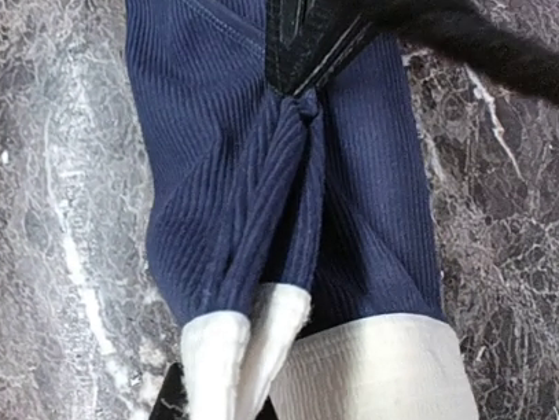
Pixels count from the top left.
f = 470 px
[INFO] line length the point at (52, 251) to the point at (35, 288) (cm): 1.6
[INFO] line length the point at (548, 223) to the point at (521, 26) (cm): 8.7
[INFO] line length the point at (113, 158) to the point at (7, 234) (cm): 5.0
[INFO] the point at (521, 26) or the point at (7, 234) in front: point at (7, 234)
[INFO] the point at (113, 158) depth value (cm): 16.2
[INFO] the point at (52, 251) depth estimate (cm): 15.5
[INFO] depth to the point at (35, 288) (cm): 15.2
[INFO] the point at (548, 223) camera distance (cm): 17.1
